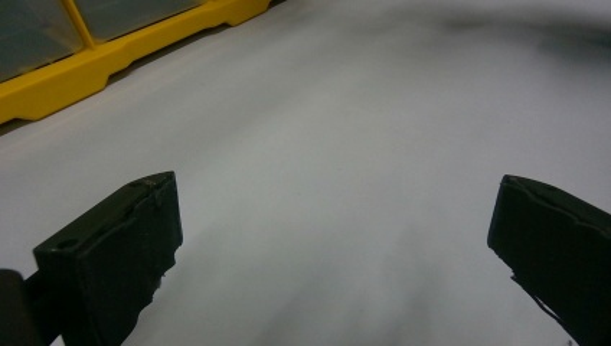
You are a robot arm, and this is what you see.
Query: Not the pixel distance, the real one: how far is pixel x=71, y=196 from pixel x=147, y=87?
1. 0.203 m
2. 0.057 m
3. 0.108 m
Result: 3
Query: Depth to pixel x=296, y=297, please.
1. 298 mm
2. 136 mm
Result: 2
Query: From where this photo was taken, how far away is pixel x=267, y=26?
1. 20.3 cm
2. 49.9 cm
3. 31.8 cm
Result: 3
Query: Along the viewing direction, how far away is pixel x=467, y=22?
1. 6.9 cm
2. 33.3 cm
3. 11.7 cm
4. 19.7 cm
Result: 2
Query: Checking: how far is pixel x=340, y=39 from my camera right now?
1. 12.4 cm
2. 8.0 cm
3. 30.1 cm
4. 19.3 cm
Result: 3
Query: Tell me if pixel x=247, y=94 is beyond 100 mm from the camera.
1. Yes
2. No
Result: 1
